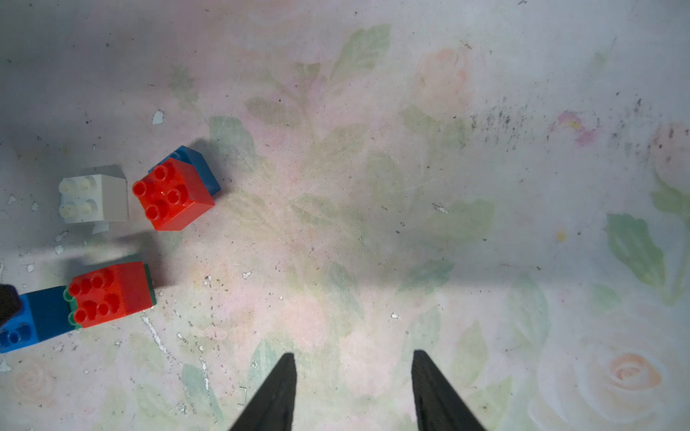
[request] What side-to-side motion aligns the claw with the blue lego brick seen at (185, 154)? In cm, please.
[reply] 11.6 to the left
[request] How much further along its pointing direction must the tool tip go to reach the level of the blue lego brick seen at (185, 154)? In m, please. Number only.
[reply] 0.110
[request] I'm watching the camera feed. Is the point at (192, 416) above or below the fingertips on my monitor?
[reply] below
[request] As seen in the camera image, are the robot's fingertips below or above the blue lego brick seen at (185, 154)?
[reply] below
